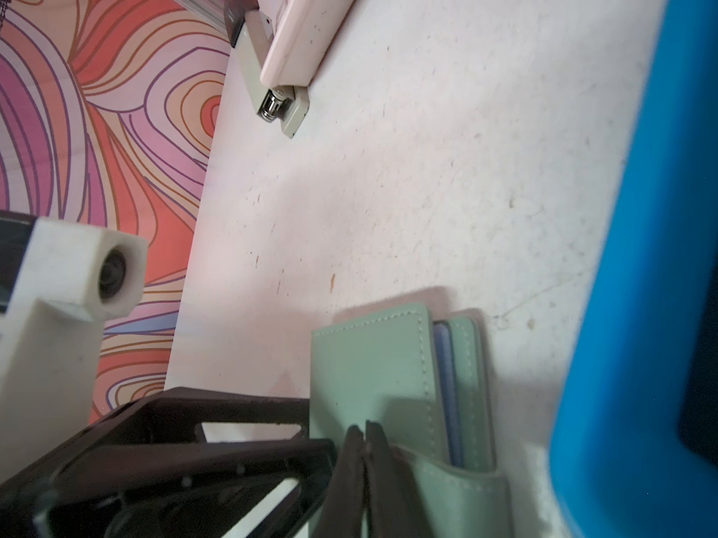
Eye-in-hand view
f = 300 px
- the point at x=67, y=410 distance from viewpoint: 11.7 centimetres
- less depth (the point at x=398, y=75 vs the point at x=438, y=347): the point at x=438, y=347
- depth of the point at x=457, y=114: 11.8 centimetres
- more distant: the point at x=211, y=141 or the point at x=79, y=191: the point at x=211, y=141
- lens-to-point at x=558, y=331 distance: 8.0 centimetres
